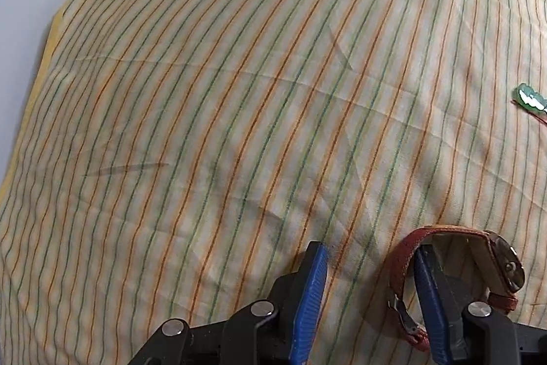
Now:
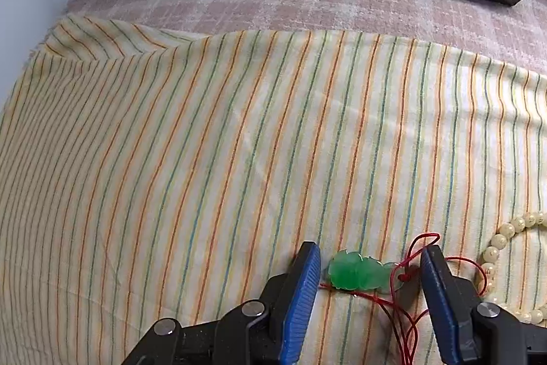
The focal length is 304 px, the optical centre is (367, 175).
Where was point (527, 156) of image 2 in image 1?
out of view
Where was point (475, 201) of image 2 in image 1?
out of view
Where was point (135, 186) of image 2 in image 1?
[367, 4]
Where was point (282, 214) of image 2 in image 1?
[486, 51]
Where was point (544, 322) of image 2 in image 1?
out of view
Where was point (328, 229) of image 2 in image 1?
[512, 69]
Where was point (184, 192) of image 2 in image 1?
[416, 18]
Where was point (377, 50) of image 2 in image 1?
out of view
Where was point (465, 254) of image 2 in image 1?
out of view
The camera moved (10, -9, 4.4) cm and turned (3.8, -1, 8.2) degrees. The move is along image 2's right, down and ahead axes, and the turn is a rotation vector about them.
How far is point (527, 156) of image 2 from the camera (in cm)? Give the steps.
Match in image 1: out of view, so can't triangulate
Estimated depth: about 15.0 cm
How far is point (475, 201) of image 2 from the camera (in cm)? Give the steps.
Match in image 1: out of view, so can't triangulate
Estimated depth: about 13.7 cm
